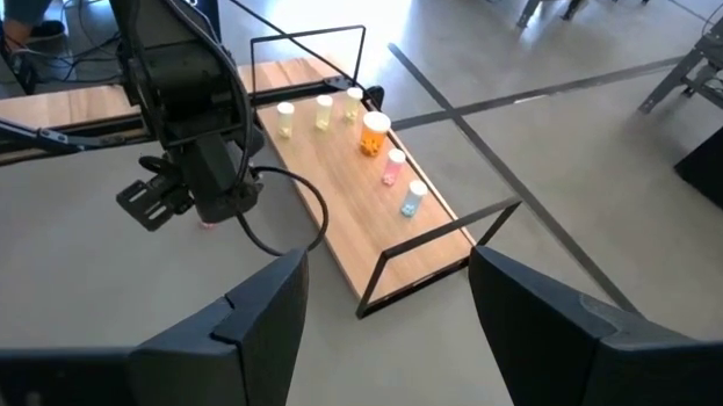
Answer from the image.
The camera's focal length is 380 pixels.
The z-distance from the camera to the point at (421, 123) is 2.2 m.
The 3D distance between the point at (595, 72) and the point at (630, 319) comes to 3.4 m.
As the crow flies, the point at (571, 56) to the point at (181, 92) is 3.3 m.
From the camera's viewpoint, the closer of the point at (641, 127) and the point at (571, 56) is the point at (641, 127).
